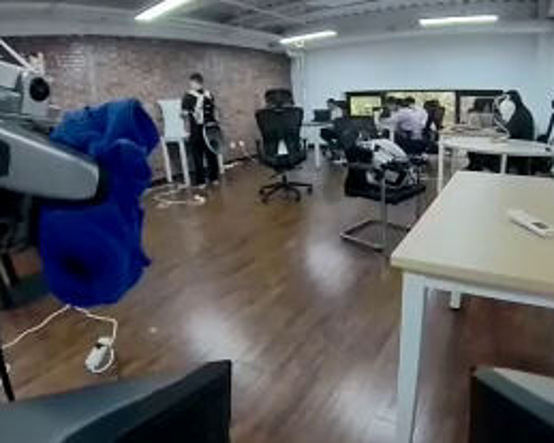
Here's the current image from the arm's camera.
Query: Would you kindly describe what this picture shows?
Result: It shows an open office with a dark wooden floor, desks, chairs and several people in the background, with a blue cloth hanging near a piece of equipment on the left.
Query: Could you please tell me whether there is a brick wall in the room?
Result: Yes, there is a brick wall at the back of the room.
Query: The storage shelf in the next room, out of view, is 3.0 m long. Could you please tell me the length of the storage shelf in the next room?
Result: It is 3.0 m.
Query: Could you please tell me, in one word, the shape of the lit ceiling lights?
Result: Rectangular
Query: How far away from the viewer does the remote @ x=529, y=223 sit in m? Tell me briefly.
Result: Maybe 0.64 meters.
